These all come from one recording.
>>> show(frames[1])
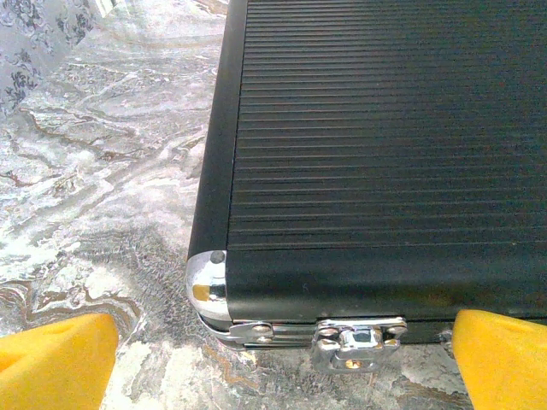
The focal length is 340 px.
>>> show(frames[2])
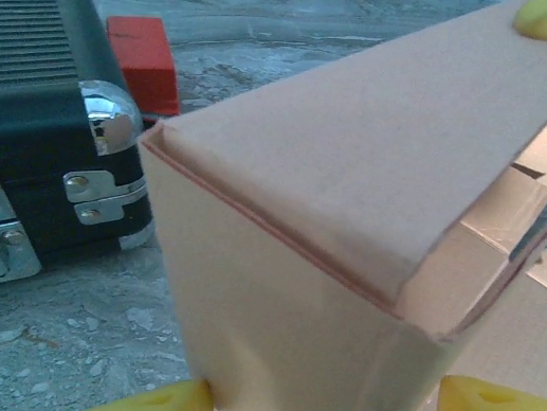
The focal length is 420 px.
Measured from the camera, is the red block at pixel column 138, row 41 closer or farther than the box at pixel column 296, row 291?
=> farther
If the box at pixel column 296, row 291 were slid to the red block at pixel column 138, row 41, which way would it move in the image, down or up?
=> up
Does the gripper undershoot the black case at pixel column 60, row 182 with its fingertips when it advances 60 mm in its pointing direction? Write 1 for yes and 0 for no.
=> 0
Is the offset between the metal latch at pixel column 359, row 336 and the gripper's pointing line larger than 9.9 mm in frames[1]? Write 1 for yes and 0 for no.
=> 1
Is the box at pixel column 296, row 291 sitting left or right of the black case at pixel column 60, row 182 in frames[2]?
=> right
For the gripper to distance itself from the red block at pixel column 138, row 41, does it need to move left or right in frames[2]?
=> right
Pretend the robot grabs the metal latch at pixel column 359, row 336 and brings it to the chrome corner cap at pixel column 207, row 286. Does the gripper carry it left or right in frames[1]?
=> left
